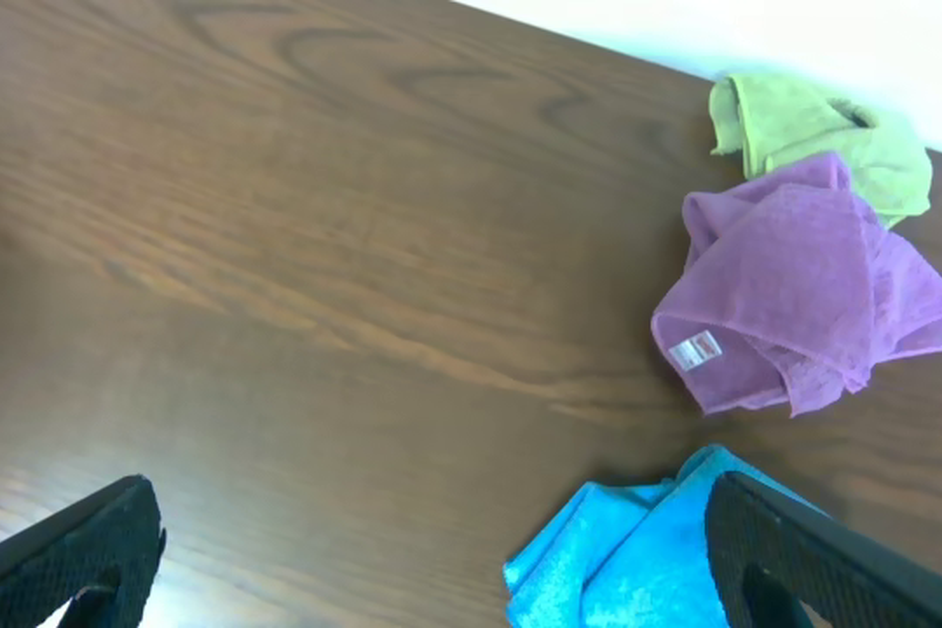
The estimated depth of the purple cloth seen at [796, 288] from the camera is 40.0 cm.
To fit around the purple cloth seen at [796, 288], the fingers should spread 20.6 cm.
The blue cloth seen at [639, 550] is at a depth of 34.6 cm.
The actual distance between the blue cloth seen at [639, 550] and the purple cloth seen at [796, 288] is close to 21.7 cm.
